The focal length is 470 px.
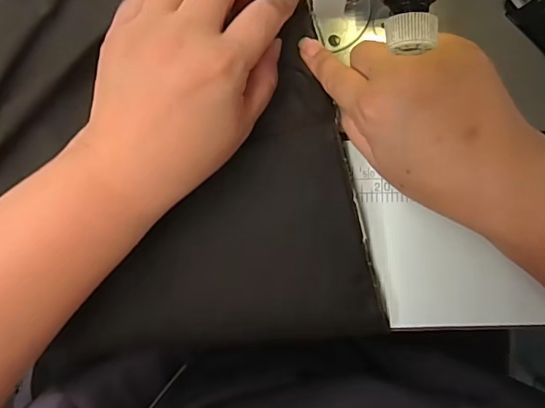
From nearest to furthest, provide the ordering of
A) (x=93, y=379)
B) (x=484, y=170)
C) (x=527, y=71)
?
1. (x=484, y=170)
2. (x=527, y=71)
3. (x=93, y=379)

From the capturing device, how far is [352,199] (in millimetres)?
283

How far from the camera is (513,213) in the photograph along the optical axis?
224mm

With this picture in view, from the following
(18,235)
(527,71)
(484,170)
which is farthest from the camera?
(527,71)

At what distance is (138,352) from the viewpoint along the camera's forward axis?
465mm

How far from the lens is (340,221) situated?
0.942 ft

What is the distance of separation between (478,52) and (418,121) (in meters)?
0.054

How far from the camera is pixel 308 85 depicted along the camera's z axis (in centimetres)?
28.3

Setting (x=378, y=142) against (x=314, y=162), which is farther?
(x=314, y=162)

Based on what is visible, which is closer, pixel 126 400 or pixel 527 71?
pixel 527 71

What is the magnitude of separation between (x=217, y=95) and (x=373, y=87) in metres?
0.081

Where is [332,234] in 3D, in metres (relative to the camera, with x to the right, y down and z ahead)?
(0.038, 0.018, 0.290)

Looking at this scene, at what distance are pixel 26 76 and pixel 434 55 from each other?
24.4 centimetres

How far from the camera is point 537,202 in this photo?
0.220 m

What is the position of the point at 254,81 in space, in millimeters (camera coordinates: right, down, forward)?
(-9, -71, 266)

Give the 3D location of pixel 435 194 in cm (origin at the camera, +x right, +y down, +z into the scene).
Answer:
(8.4, -0.5, 23.3)

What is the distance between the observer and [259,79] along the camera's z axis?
0.876 feet

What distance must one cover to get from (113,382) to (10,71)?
11.24 inches

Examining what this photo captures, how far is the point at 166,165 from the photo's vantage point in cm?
24.9

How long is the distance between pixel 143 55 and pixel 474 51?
172 millimetres

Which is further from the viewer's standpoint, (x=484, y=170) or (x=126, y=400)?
(x=126, y=400)

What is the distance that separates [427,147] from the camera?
0.732 feet
